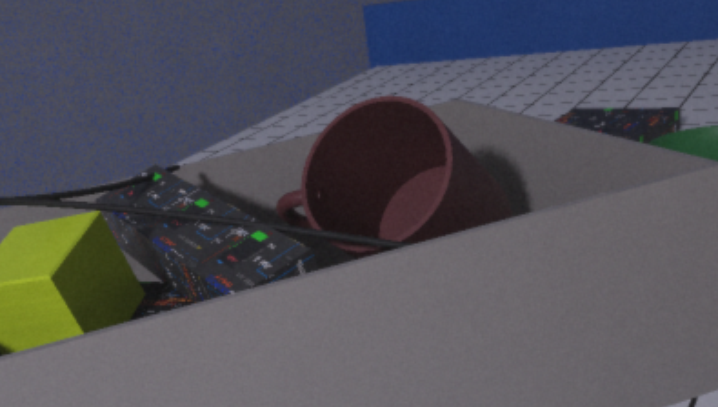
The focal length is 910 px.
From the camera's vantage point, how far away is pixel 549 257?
42.6cm

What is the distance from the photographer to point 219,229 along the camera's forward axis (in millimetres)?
463

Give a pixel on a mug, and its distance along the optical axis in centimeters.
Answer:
(391, 178), 59.1 centimeters

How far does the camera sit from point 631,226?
439mm

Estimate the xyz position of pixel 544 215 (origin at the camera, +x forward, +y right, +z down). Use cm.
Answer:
(42.0, 8.2, 0.6)

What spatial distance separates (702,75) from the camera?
1.187 meters

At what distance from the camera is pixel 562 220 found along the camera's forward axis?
42.4 cm

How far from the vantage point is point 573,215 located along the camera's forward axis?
1.397ft

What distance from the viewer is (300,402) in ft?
1.296

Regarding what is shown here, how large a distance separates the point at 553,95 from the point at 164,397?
3.031 feet

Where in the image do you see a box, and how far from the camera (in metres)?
[200,244], 0.455 metres

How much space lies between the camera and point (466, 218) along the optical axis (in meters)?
0.504

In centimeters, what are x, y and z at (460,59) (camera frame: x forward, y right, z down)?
(157.5, 16.6, -23.8)
